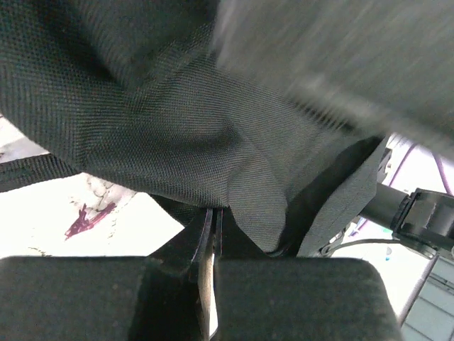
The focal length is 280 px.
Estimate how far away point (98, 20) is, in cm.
9.2
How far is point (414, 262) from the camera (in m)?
0.89
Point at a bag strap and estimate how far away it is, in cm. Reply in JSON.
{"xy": [19, 173], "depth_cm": 10.7}
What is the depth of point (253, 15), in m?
0.04
